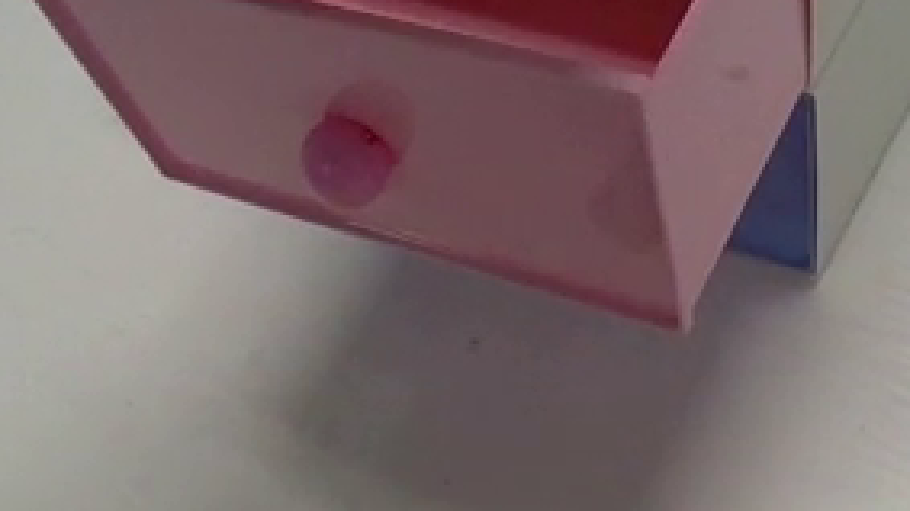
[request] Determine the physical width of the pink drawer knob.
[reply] 1.8 centimeters
